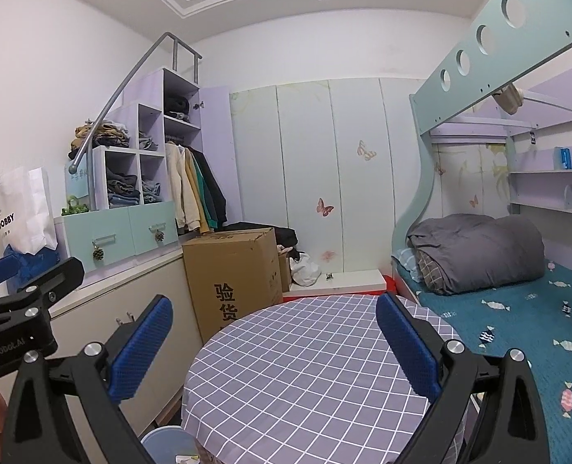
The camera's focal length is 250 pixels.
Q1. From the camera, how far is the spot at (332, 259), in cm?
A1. Looks like 189.0 cm.

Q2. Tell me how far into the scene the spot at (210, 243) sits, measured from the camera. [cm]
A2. 124.3 cm, roughly.

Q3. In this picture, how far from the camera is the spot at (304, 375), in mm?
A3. The depth is 416 mm.

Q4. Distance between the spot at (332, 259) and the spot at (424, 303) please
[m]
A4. About 0.858 m.

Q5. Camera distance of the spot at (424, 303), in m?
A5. The camera is 1.121 m from the spot at (424, 303).

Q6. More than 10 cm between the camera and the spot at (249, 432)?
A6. yes

